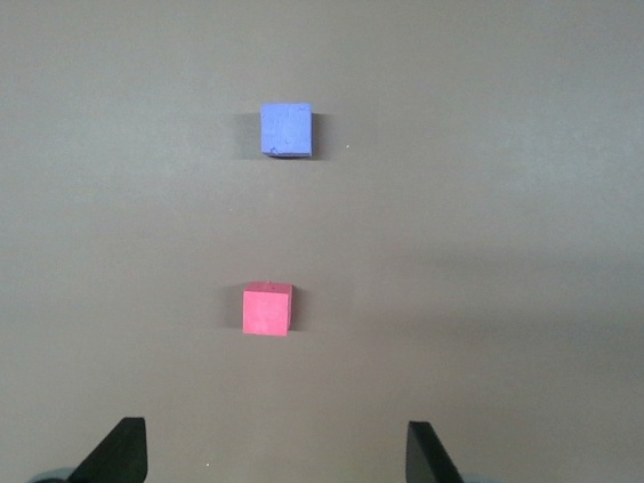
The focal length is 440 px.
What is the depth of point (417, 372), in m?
0.657
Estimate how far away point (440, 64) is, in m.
0.576
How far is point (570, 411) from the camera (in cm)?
65.8
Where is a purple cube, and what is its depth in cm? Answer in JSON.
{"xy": [284, 120], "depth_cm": 54.2}
